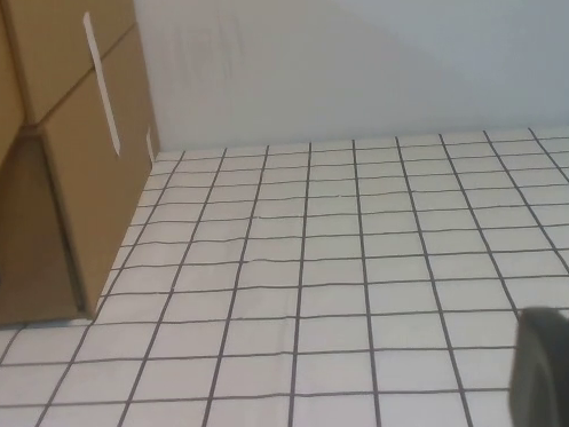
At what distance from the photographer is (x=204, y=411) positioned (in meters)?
0.38

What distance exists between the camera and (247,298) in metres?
0.48

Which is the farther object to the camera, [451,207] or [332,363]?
[451,207]

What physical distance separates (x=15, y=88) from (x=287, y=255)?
0.750ft

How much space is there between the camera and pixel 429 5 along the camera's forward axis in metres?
0.68

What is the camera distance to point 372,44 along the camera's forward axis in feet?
2.29

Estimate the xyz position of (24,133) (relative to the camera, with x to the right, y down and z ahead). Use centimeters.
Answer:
(-15.2, -4.7, 41.3)

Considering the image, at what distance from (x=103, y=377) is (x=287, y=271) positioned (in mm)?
153

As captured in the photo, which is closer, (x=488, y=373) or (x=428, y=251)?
(x=488, y=373)

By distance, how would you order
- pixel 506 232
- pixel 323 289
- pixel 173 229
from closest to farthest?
pixel 323 289
pixel 506 232
pixel 173 229

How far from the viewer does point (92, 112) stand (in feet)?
1.69

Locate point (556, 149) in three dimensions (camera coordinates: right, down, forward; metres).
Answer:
(0.265, -0.063, 0.674)

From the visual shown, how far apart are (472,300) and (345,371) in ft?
0.36

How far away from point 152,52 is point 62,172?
0.31 m

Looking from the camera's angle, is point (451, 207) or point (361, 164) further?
point (361, 164)

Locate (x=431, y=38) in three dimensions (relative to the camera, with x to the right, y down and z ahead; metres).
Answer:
(0.147, -0.176, 0.695)

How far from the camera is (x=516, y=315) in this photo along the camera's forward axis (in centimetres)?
43.7

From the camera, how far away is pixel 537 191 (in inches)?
23.37

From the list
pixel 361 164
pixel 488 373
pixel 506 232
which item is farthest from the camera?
pixel 361 164

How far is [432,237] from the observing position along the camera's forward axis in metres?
0.54

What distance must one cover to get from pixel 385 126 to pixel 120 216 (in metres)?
0.31

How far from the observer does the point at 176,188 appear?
664mm

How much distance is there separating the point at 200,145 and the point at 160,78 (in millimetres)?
83
